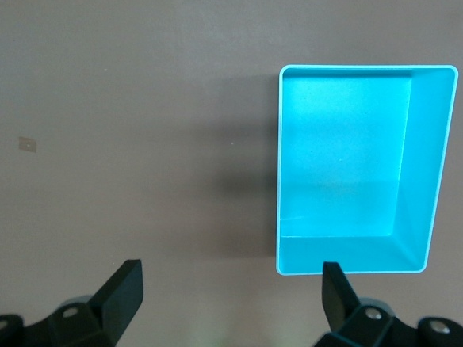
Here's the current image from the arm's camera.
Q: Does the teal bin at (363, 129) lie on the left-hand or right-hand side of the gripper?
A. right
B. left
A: A.
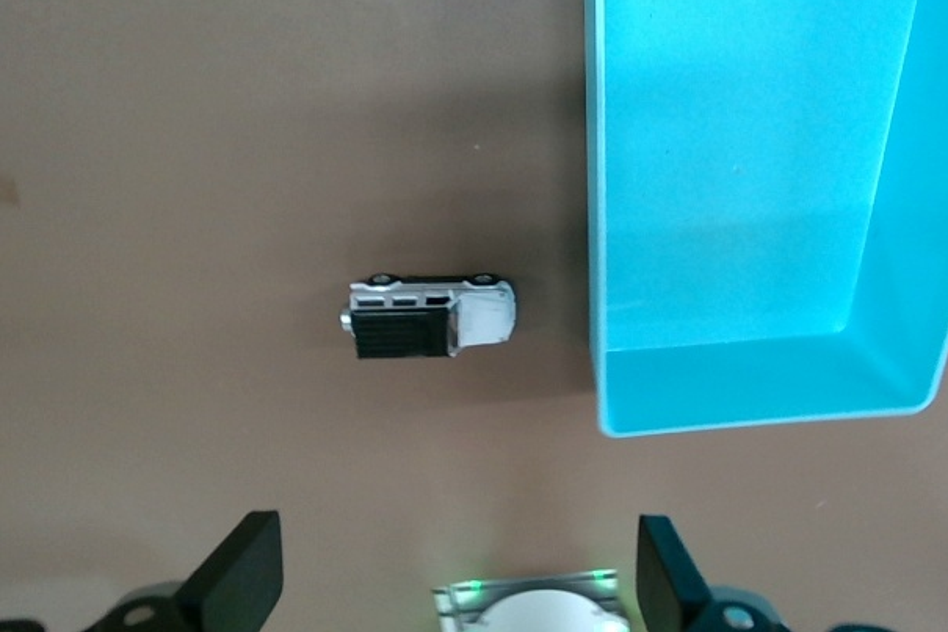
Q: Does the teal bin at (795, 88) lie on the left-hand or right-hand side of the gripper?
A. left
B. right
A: B.
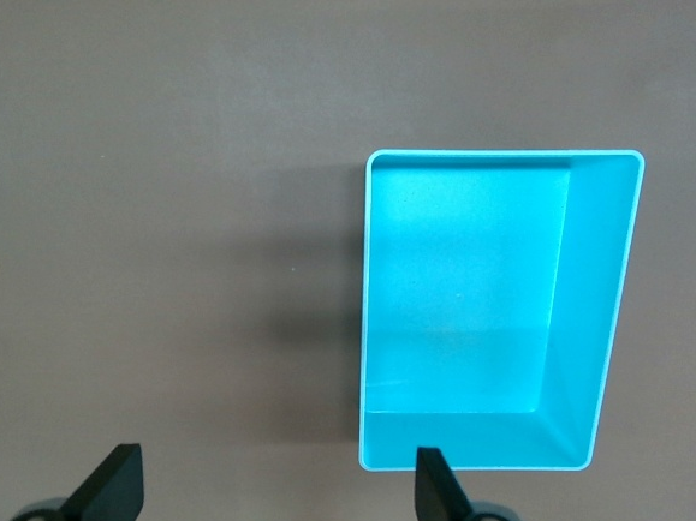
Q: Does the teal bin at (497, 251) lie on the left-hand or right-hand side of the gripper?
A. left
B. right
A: B.
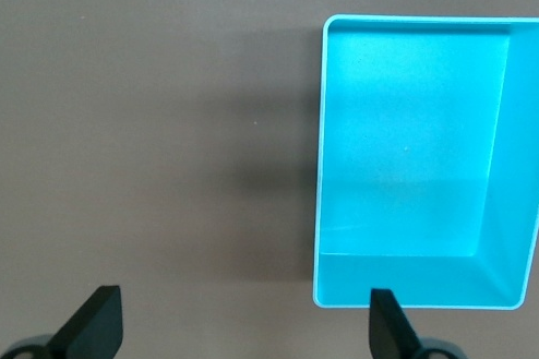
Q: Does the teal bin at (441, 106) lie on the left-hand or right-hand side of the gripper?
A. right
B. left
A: A.
